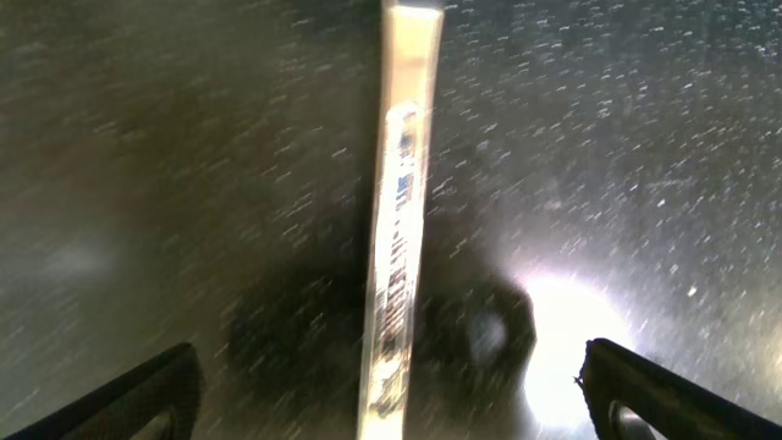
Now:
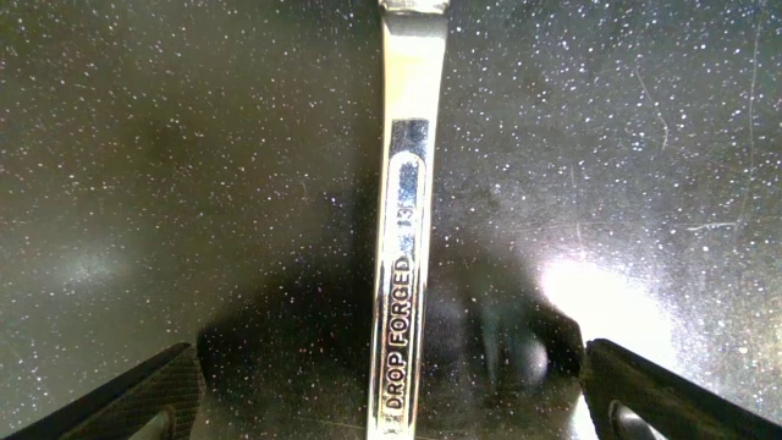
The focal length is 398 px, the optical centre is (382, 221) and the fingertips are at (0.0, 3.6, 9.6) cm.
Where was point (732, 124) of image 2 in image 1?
[685, 95]
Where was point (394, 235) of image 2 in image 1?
[393, 181]
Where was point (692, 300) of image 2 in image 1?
[650, 246]
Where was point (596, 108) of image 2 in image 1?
[571, 78]
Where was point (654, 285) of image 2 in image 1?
[617, 234]
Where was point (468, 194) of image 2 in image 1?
[459, 149]
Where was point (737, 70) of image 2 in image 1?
[688, 49]
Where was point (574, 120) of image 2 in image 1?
[551, 88]
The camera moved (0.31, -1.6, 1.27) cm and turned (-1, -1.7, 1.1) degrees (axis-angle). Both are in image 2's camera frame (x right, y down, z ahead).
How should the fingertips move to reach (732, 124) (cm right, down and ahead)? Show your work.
Match in image 1: (685, 95)
Lens distortion: small
Corrected for the turn = (685, 95) rotated by (1, 1.7, -1.1) degrees = (703, 78)
Disparity in y = 78 - 124 = -46 px
Pixels from centre = 78 - 221 = -143 px
Depth = (focal length × move down - pixels from centre × move ahead) / disparity = (398 × (-1.6) - (-143) × 1.27) / (-46) = (-636.8 - (-181.61)) / (-46) = -455.19 / (-46) = 9.9 cm
Right of the camera = (x - centre x) × depth / focal length = (732 - 382) × 9.9 / 398 = 8.7 cm
Down from the camera = (y - centre y) × depth / focal length = (124 - 221) × 9.9 / 398 = -2.4 cm
From the fingertips = (right, down, depth) - fingertips = (8.7, -2.4, 9.9) - (0.0, 3.6, 9.6) = (8.7, -6.0, 0.3) cm
Would closing now pinch that exact spot? no
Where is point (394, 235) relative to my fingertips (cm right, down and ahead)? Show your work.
Match in image 1: (393, 181)
Lens distortion: small
Corrected for the turn = (393, 181) rotated by (1, 1.7, -1.1) degrees = (404, 174)
Disparity in y = 174 - 235 = -61 px
Pixels from centre = 174 - 221 = -47 px
Depth = (focal length × move down - pixels from centre × move ahead) / disparity = (398 × (-1.6) - (-47) × 1.27) / (-61) = (-636.8 - (-59.69)) / (-61) = -577.11 / (-61) = 9.5 cm
Right of the camera = (x - centre x) × depth / focal length = (394 - 382) × 9.5 / 398 = 0.3 cm
Down from the camera = (y - centre y) × depth / focal length = (235 - 221) × 9.5 / 398 = 0.3 cm
From the fingertips = (right, down, depth) - fingertips = (0.3, 0.3, 9.5) - (0.0, 3.6, 9.6) = (0.3, -3.3, -0.1) cm
Would closing now pinch that exact spot? no
